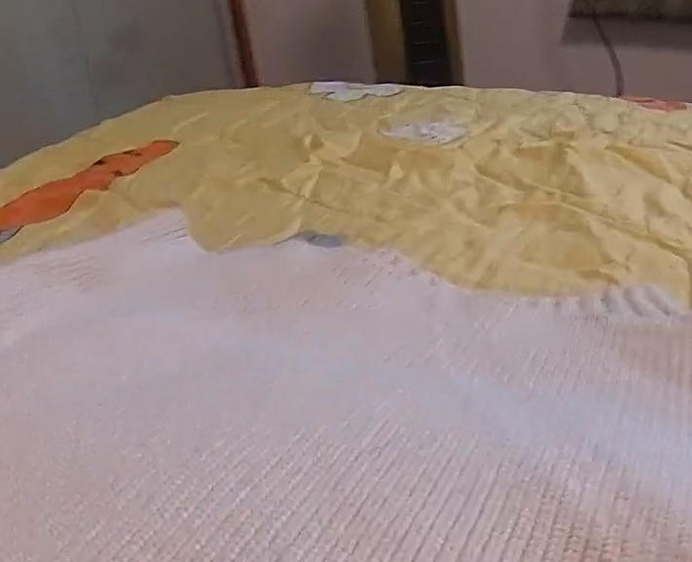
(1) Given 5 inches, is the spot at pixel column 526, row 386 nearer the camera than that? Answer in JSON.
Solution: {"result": false}
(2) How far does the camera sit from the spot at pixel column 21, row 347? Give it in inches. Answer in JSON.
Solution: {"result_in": 10.5}
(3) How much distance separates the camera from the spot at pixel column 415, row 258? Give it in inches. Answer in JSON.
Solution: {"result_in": 13.7}
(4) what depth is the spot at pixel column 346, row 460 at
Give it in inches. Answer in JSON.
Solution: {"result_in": 7.4}
